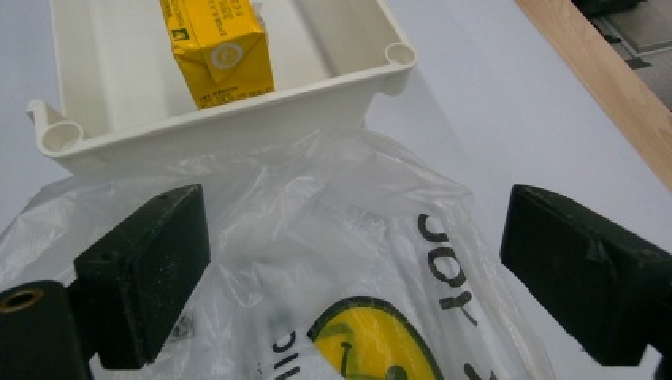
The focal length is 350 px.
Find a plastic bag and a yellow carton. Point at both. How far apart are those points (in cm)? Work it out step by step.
Plastic bag: pixel (351, 290), depth ≈ 20.9 cm
Yellow carton: pixel (216, 30), depth ≈ 14.7 cm
Difference in the image plane ≈ 14.3 cm
Depth difference = 20.9 - 14.7 = 6.2 cm
Straight-line distance = √(difference in the image plane² + depth difference²) = √(14.3² + 6.2²) = 15.6 cm
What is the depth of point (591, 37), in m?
0.346
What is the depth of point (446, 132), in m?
0.269
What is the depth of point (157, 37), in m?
0.289
